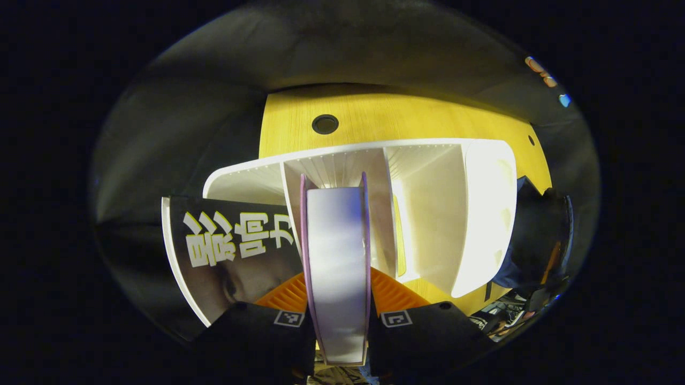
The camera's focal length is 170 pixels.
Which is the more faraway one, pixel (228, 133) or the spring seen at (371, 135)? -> I don't see the spring anywhere in the frame.
Report the depth value at pixel (424, 152). I need it in cm. -> About 15.0 centimetres from the camera.
Locate the yellow counter and estimate the distance from the camera (cm). -> (428, 120), 34.0 centimetres
Give the pixel coordinates of the white bookshelf. -> (481, 214)
Find how much deeper pixel (458, 118) is than pixel (401, 151) in this image. I need it in cm. -> 20.1 centimetres farther.
Where in the image can you see the black-covered book? -> (235, 251)
Where in the image can you see the purple-edged book? -> (337, 267)
